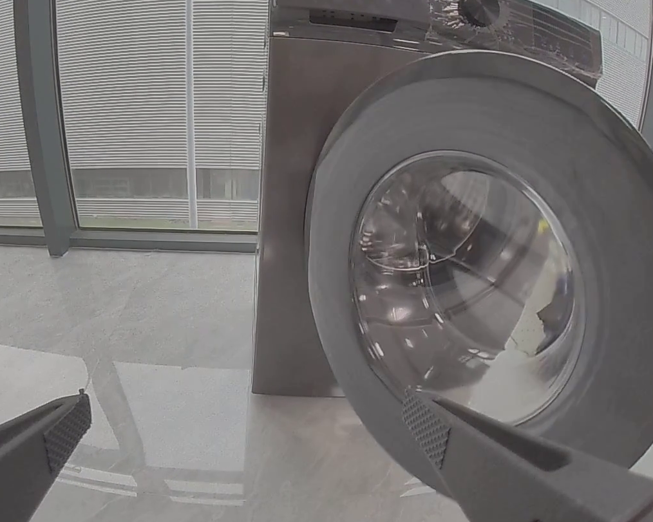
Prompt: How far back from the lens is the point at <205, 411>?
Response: 0.678 metres.

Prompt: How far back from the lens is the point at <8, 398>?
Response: 0.528 metres.

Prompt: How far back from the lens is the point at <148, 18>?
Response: 0.851 metres.

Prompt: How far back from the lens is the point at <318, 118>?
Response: 0.447 metres.

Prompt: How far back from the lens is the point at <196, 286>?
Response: 1.070 metres.

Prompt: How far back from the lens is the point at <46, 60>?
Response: 0.775 metres.

